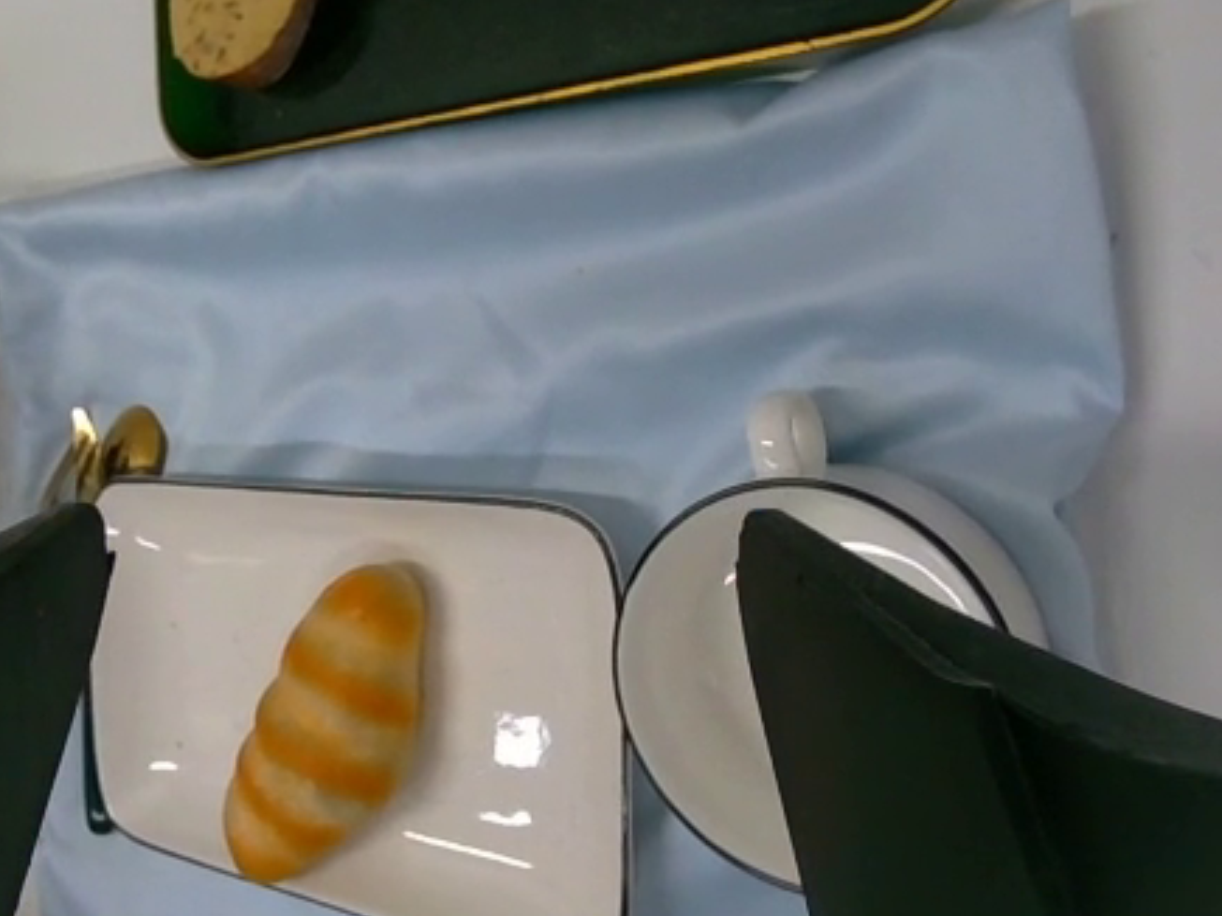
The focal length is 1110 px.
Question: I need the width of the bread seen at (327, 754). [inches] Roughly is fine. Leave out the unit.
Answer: 2

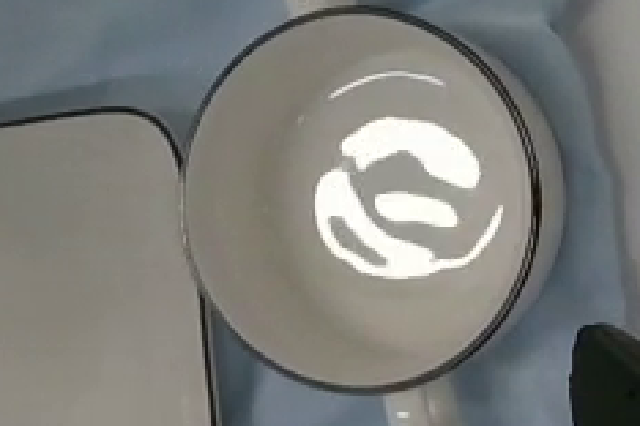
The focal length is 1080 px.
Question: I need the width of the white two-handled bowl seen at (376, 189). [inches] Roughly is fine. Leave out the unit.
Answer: 4

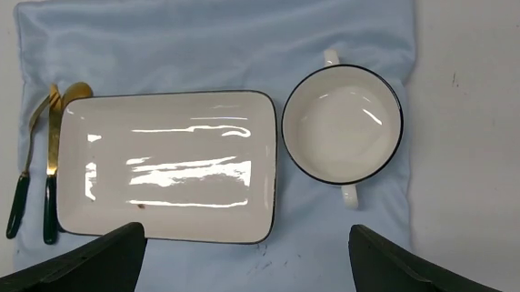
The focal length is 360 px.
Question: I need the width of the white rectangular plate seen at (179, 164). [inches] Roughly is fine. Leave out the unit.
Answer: 6

